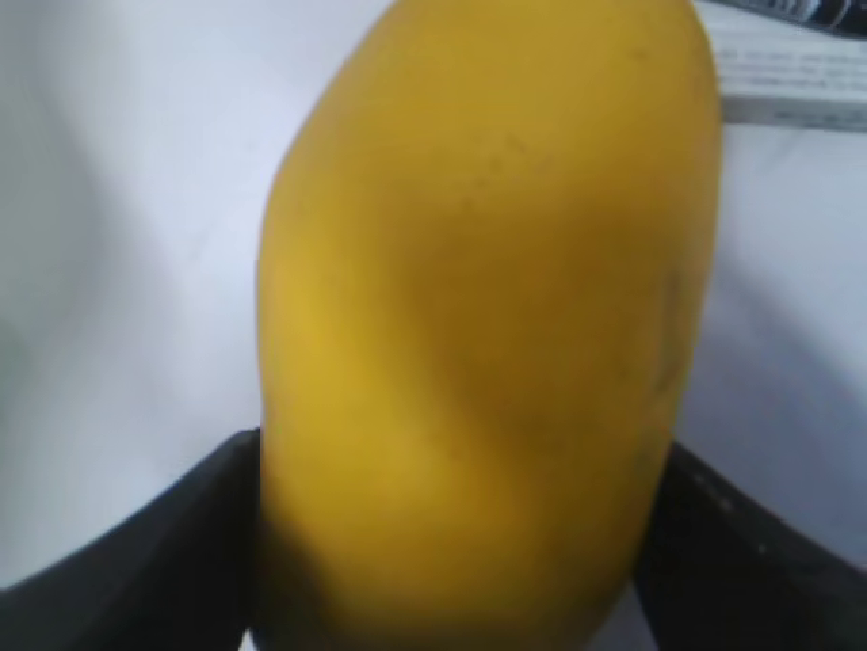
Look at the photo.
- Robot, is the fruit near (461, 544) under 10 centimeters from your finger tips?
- yes
